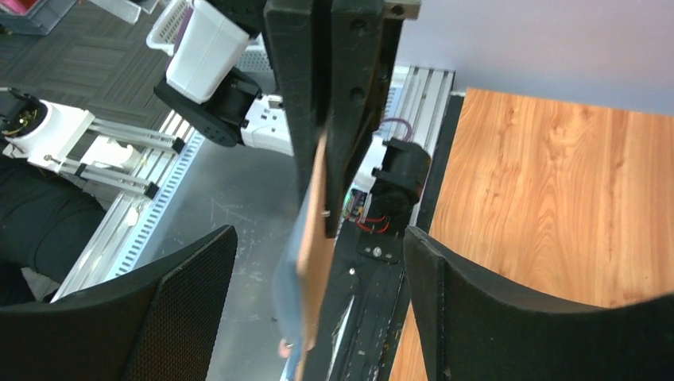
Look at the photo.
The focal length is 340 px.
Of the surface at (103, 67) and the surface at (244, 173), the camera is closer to the surface at (244, 173).
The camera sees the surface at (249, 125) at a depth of 451 mm.
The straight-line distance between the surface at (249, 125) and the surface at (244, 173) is 233 mm.
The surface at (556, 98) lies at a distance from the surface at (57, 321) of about 775 mm.
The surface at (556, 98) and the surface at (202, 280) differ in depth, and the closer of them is the surface at (202, 280).
